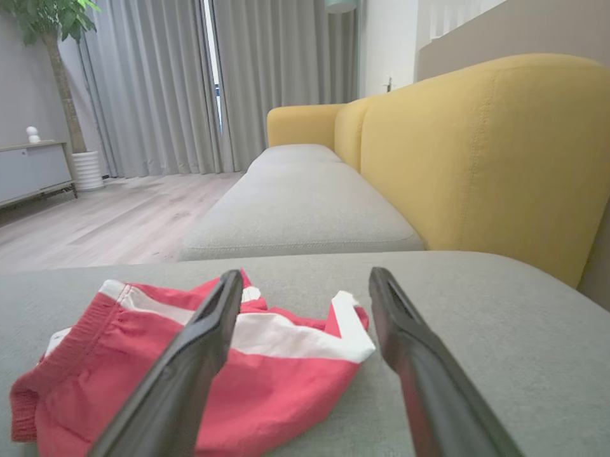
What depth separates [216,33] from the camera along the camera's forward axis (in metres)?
3.417

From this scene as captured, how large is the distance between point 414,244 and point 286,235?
28.1 centimetres

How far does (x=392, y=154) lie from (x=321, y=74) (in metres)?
2.881

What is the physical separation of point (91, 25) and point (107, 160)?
1.484 m

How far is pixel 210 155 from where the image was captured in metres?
3.772

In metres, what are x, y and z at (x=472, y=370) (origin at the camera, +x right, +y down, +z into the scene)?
(0.141, 0.120, 0.254)

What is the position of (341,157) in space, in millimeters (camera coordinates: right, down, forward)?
(248, -487, 2190)

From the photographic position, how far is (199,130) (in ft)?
12.070

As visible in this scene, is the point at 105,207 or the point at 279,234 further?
the point at 105,207

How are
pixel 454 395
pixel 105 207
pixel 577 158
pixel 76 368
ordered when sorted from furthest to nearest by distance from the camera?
pixel 105 207, pixel 577 158, pixel 76 368, pixel 454 395

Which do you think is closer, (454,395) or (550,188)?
(454,395)

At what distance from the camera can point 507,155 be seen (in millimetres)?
561

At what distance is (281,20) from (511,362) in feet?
12.732

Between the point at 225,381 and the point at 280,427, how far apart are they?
0.160ft

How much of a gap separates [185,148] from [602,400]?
4030 mm

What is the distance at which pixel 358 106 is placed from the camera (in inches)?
71.80

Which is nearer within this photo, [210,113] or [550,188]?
[550,188]

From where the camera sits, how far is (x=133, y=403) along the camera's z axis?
62 mm

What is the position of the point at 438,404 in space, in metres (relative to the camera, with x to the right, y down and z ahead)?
(0.027, 0.036, 0.060)

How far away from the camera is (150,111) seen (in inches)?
143.08

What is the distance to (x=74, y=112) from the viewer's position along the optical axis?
2.993 meters

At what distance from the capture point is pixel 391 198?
3.367ft

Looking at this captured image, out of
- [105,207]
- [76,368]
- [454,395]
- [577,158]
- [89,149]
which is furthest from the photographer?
[89,149]
